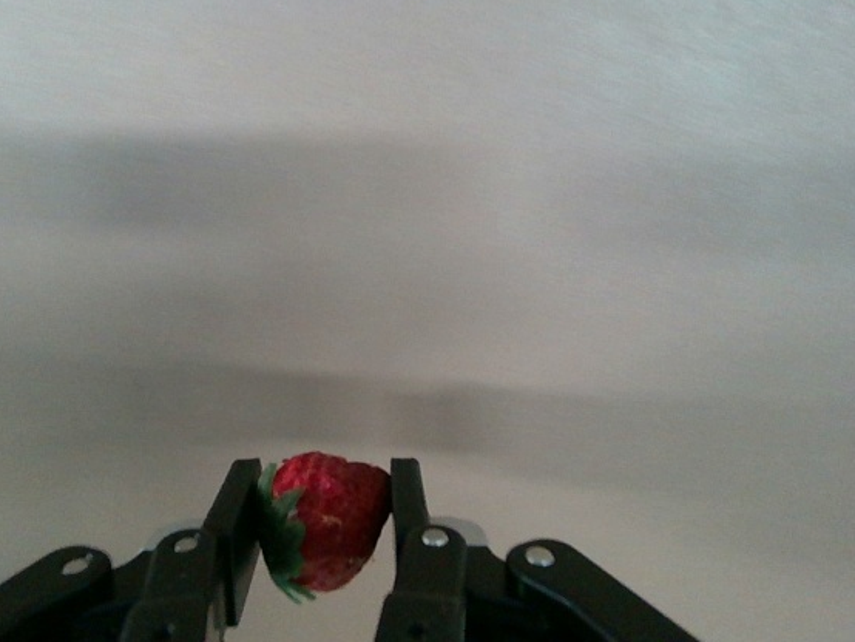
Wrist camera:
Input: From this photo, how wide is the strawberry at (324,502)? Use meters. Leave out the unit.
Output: 0.027
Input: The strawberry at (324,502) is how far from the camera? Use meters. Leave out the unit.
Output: 0.132
